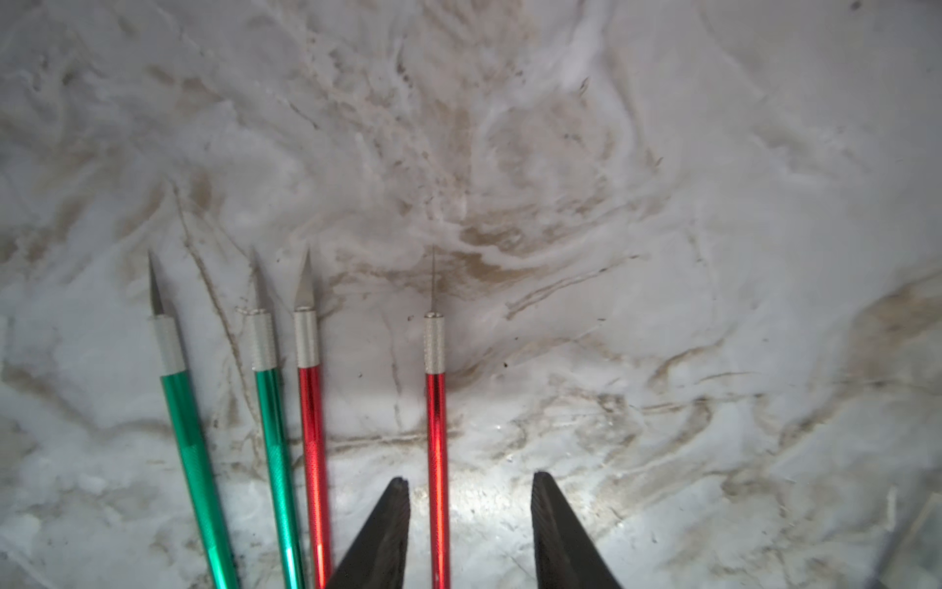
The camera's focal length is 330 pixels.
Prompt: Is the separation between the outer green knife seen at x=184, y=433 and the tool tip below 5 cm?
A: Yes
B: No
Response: B

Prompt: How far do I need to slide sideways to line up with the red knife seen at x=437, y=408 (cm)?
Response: Left: 1.1 cm

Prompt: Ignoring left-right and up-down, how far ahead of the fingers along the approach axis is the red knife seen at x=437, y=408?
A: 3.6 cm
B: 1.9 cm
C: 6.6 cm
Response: A

